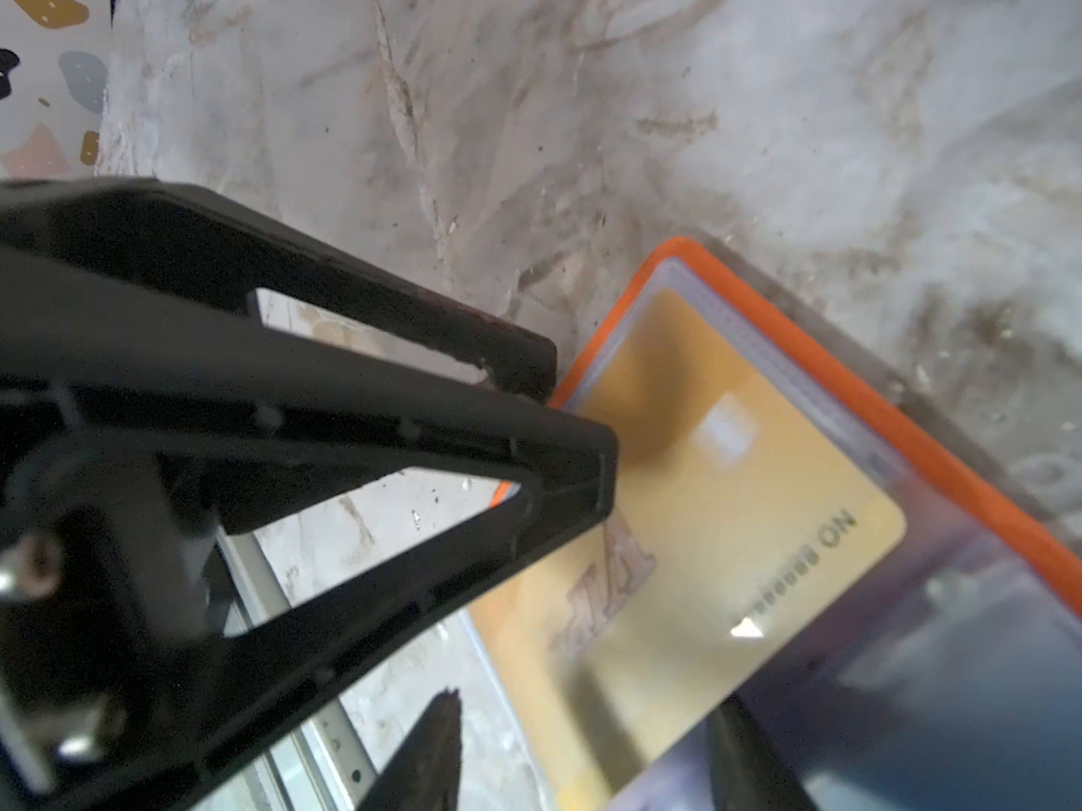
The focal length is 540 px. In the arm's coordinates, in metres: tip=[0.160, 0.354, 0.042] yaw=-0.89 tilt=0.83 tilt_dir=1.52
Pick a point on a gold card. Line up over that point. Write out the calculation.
Gold card: pixel (640, 622)
Where the gripper would land: (602, 705)
Error right in the image: about 0.008 m
Error up in the image: about 0.016 m
Image right, in the arm's axes = (cos(yaw), sin(yaw)) = (cos(-0.89), sin(-0.89)) = (0.629, -0.777)
Image up, in the arm's axes = (-sin(yaw), cos(yaw)) = (0.777, 0.629)
Move = error right * image right + error up * image up = 0.008 * (0.629, -0.777) + 0.016 * (0.777, 0.629) = (0.017, 0.004) m
New position = tip + move = (0.160, 0.354) + (0.017, 0.004) = (0.177, 0.358) m
Length of the move = sqrt(0.017^2 + 0.004^2) = 0.017 m
Already lined up (within 0.02 m)? 0.017 < 0.02, so yes
